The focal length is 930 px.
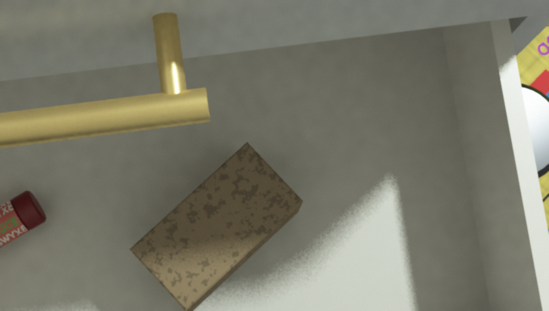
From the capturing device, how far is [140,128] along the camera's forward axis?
28.7cm

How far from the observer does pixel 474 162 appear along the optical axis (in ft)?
1.45

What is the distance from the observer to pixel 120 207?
1.475 ft

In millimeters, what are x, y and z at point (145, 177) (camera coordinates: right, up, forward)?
(-63, -11, 452)

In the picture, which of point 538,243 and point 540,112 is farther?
point 540,112

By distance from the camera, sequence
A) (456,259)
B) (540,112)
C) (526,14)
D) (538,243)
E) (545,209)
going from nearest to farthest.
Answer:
(526,14)
(538,243)
(456,259)
(540,112)
(545,209)

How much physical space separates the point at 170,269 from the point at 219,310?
5.2 centimetres

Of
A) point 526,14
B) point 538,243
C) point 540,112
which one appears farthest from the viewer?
point 540,112

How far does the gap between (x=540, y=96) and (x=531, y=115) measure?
0.01m

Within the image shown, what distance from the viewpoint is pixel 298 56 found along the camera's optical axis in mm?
465

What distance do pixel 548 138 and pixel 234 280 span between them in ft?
0.83

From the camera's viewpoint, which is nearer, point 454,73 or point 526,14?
point 526,14

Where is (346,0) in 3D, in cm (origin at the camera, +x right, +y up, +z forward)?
(2.4, 5.0, 30.4)

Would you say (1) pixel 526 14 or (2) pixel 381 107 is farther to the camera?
(2) pixel 381 107

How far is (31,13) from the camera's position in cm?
27.7

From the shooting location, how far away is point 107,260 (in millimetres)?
445

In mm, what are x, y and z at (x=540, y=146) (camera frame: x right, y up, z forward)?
(169, 6, 593)

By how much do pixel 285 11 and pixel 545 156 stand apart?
334mm

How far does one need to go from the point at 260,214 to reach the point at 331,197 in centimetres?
5.8

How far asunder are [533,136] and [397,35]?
0.17 m

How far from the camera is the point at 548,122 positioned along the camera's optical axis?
0.60 metres

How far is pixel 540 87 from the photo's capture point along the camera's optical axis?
0.73m

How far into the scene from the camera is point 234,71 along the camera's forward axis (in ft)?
1.52
